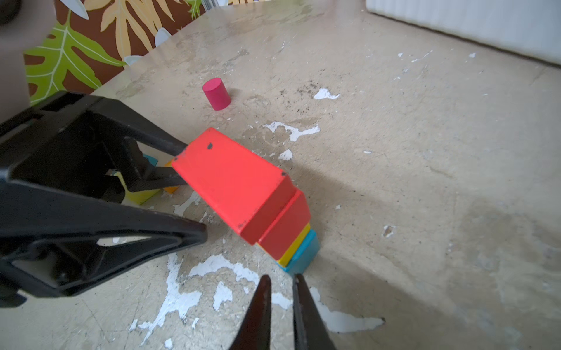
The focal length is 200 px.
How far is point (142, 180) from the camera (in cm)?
15.0
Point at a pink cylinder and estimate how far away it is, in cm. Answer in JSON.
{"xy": [213, 88], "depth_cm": 26.6}
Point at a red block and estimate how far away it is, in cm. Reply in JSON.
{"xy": [248, 190], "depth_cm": 8.0}
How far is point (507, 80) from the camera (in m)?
0.187
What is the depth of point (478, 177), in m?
0.146
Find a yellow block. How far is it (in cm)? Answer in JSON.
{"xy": [283, 261], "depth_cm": 11.2}
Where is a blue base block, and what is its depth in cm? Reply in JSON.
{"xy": [308, 249], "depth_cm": 12.6}
